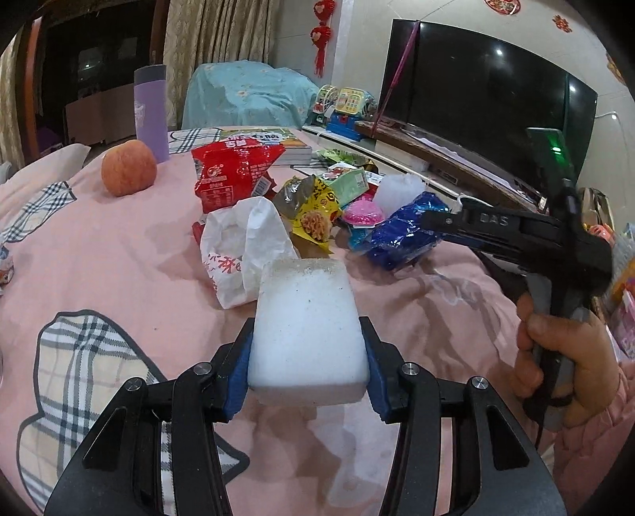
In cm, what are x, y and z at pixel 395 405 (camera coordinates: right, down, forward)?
(2.7, 4.4, 6.1)

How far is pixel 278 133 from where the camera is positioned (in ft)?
1.54

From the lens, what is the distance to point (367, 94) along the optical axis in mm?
1271

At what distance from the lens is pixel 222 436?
0.10 meters

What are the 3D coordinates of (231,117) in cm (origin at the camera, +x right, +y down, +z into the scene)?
(-48.5, -94.2, 135.9)

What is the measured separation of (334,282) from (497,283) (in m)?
0.24

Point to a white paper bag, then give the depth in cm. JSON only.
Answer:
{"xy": [246, 246], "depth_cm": 15.0}

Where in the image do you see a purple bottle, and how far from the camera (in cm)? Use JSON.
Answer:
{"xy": [150, 110], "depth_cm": 30.5}

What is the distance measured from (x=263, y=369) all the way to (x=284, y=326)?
0.90 inches

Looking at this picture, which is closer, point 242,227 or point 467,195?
point 242,227

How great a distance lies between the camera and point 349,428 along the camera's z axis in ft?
0.38

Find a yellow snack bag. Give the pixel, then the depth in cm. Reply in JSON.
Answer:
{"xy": [313, 210], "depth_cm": 21.5}

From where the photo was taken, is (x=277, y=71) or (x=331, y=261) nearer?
(x=331, y=261)

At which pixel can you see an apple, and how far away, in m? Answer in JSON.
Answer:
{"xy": [128, 173], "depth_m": 0.265}

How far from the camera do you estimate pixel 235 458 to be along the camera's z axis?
0.09 meters

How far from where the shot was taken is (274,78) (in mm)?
1470

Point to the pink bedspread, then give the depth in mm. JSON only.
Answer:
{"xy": [119, 257], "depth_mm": 190}

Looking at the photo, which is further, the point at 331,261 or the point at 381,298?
the point at 381,298

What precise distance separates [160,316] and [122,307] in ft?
0.13

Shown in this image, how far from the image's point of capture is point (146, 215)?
0.813ft

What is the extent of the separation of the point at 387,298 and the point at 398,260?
0.132 ft

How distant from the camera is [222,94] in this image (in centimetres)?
139.9

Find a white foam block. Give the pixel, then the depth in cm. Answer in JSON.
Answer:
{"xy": [305, 317], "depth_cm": 10.9}
